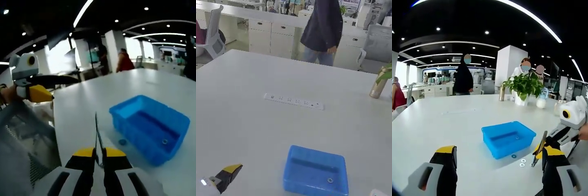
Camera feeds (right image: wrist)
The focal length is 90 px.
Of the spot at (571, 135) and the blue container near (508, 138), which lies nearer to the camera? Answer in JSON.
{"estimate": "spot at (571, 135)"}

If I'm looking through this camera, how far away is the spot at (447, 42) in cm? Answer in JSON.
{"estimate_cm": 280.2}

Tell me the distance between the camera and the spot at (454, 101). Use cm. Answer in JSON.
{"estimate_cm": 80.8}

Could you estimate how far the spot at (556, 91) is from the camera in cm? Answer in JSON.
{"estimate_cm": 160.1}

If I'm looking through this camera, how far away is the spot at (500, 114) in cm? Answer in JSON.
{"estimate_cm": 57.1}

